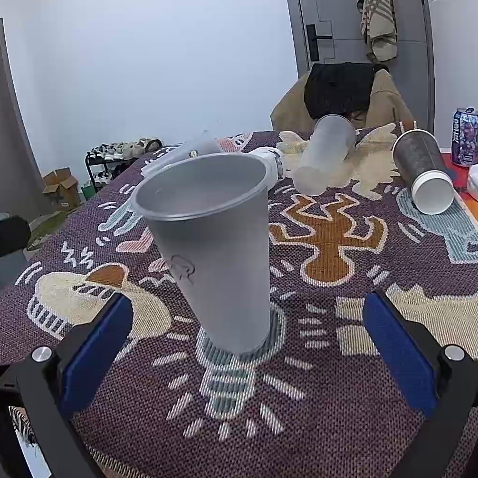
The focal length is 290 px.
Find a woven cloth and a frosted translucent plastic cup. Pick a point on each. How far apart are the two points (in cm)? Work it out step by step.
Woven cloth: at (308, 416), depth: about 16.8 cm
Frosted translucent plastic cup: at (224, 255), depth: about 16.2 cm
Gap across the image: about 13.5 cm
Depth gap = 16.8 - 16.2 = 0.6 cm
Distance = sqrt(gap across the image^2 + depth gap^2) = sqrt(13.5^2 + 0.6^2) = 13.5 cm
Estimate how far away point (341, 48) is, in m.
1.523
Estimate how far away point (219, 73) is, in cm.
176.6
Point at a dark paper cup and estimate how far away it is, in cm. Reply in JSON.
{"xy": [416, 155], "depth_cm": 37.2}
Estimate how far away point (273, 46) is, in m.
1.611
